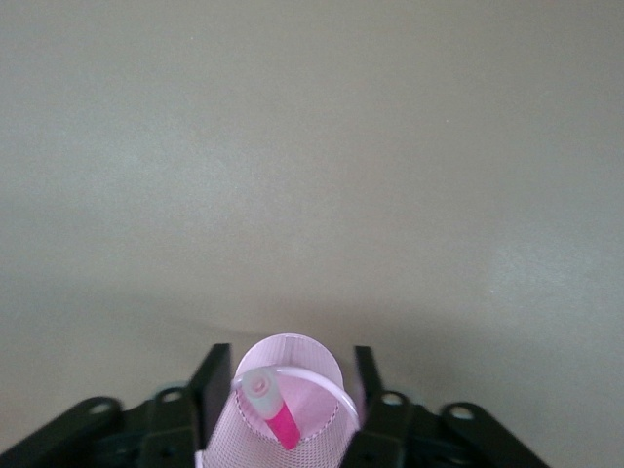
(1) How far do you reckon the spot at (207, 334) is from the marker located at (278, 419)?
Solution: 103mm
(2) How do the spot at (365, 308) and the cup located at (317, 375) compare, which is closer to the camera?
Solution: the cup located at (317, 375)
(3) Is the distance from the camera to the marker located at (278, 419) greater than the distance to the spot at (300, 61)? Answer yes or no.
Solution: no
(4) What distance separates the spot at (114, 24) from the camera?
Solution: 294mm
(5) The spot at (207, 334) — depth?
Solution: 285mm
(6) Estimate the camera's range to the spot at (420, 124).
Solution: 296mm
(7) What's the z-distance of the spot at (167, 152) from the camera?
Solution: 290mm
